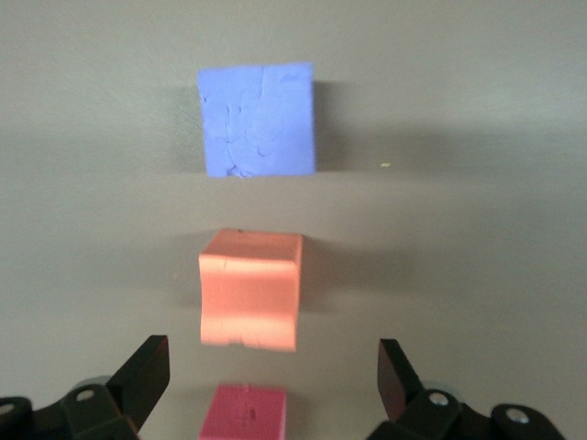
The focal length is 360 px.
How much distance lies between point (438, 91) and point (315, 145), point to point? Give it in meters. Answer: around 0.090 m
How much distance lies between point (284, 212) and point (251, 291), point to point? Give it in meters. Answer: around 0.070 m
How much distance lies between point (145, 190) and point (527, 15), point to point? Give it in meters. Answer: around 0.284 m
